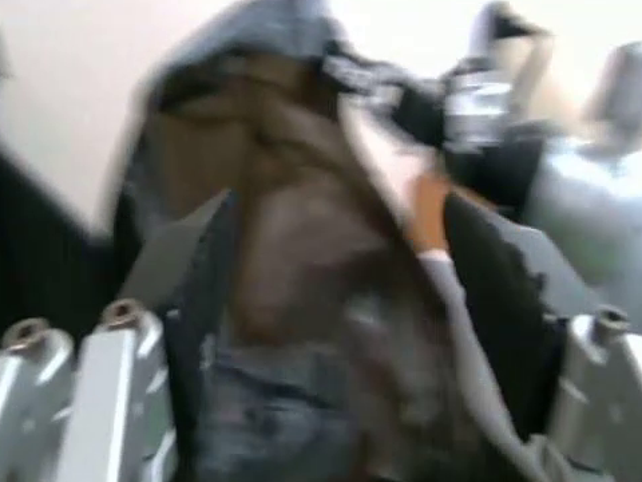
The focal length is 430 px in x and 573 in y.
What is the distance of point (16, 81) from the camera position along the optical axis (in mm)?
359

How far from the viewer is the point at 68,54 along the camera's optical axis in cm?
40.0

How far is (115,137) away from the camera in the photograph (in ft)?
1.492

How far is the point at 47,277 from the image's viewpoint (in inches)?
13.70

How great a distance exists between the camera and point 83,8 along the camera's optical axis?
0.409 m

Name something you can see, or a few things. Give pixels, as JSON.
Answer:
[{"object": "bag", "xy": [294, 245]}]

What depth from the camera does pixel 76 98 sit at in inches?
16.15

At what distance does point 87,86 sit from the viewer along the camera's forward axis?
0.420m

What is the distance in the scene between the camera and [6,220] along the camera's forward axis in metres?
0.325

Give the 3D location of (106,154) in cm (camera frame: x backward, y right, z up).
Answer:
(-44.6, -22.6, 6.8)
